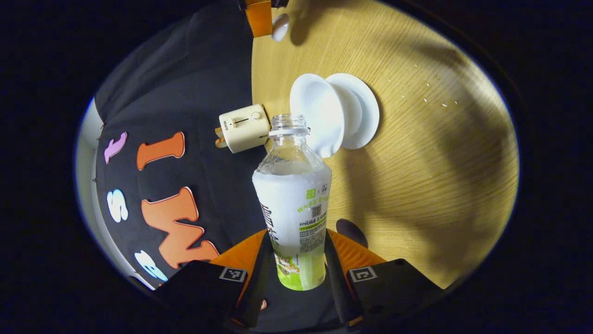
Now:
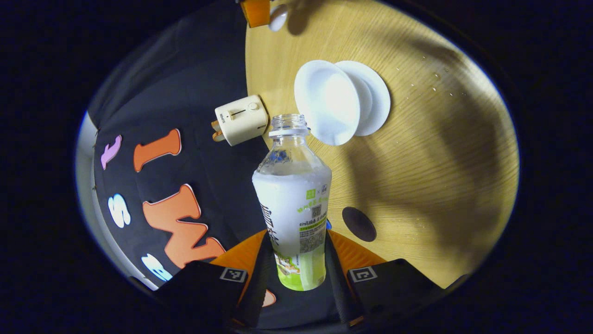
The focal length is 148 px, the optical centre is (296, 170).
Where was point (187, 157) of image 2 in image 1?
[189, 161]
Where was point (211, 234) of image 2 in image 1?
[206, 237]
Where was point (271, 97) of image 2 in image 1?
[274, 107]
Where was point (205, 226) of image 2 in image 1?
[202, 229]
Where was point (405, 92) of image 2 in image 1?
[395, 104]
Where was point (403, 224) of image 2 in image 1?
[394, 237]
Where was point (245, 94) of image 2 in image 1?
[250, 103]
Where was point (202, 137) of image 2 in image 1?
[205, 143]
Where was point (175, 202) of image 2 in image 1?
[174, 203]
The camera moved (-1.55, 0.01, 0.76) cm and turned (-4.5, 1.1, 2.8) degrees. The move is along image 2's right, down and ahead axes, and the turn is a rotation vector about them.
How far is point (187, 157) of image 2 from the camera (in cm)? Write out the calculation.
Same point in image 1: (189, 161)
Lens distortion: too large to triangulate
Estimated depth ≈ 56.7 cm
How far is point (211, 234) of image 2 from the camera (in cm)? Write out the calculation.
Same point in image 1: (206, 237)
Lens distortion: too large to triangulate
Estimated depth ≈ 48.8 cm
